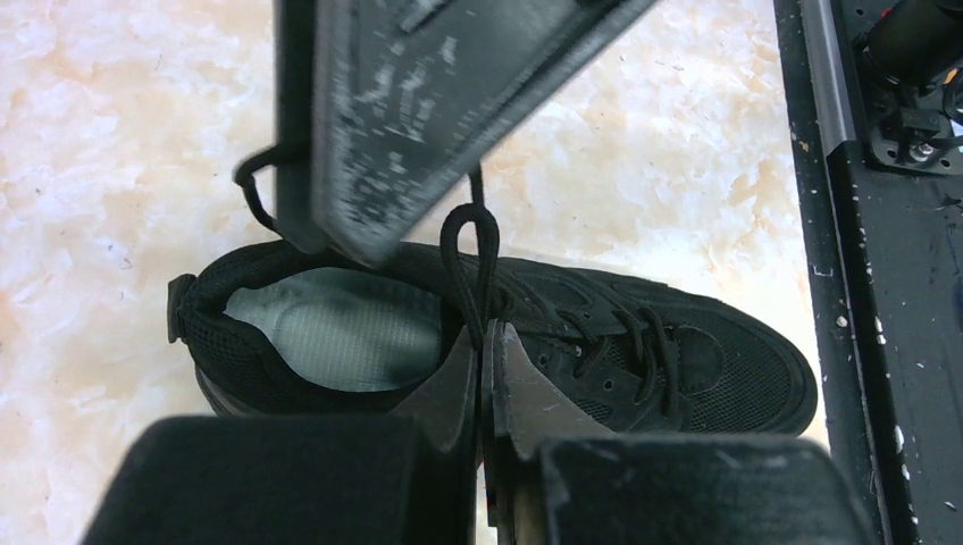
Q: If the photo were rotated a quarter turn counterclockwise, would the shoe end up nearer the bottom or top?
A: Top
Q: Shove the smooth pale insole toward the shoe: does it go right or left in this picture?
A: Right
